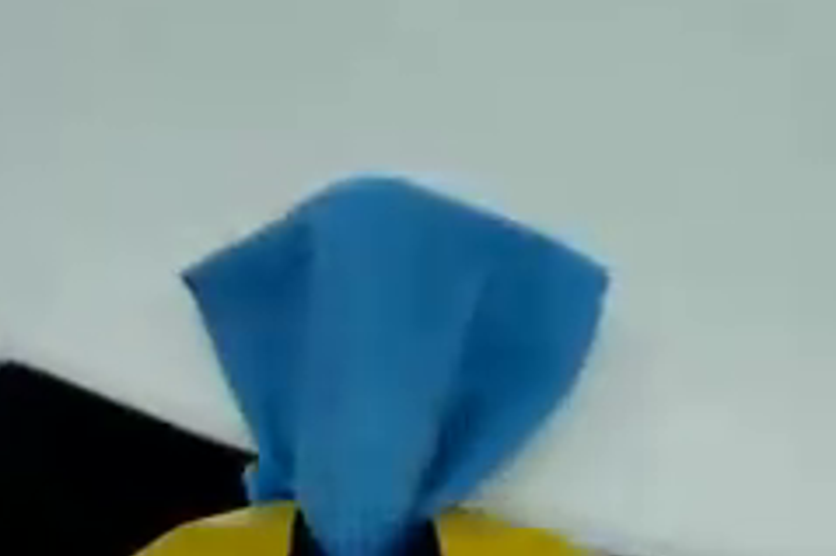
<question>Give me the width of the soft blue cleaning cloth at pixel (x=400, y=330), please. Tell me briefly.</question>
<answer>The estimated width of the soft blue cleaning cloth at pixel (x=400, y=330) is 0.056m.</answer>
